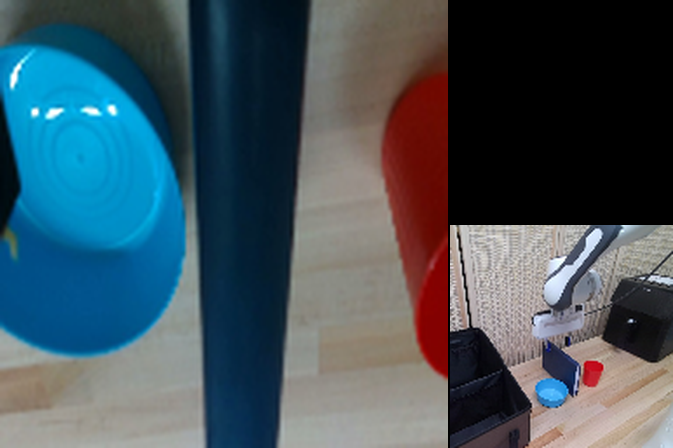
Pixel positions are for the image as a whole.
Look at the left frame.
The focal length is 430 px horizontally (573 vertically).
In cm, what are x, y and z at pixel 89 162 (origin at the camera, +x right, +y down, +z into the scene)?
(-7.1, -2.4, 22.7)

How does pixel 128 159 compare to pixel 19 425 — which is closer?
pixel 128 159

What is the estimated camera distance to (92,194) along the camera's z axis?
0.769ft

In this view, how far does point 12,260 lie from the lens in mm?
231

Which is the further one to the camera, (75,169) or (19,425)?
(19,425)

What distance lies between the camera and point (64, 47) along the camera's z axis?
6.67 inches

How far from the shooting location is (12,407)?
0.316 m

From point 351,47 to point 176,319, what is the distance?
0.532 ft

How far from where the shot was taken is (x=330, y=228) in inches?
10.01

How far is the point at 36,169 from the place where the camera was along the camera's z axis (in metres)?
0.228

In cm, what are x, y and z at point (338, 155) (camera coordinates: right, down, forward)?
(6.1, -2.7, 23.3)

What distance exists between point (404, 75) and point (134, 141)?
0.137 meters

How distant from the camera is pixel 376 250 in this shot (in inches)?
10.29

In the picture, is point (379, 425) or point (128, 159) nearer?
point (128, 159)

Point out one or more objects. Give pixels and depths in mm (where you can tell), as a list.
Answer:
- round blue bowl (85, 183): 232 mm
- red cup (421, 194)

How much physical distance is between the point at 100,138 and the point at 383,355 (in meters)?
0.216

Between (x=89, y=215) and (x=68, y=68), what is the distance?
2.43 inches

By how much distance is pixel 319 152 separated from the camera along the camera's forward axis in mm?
232
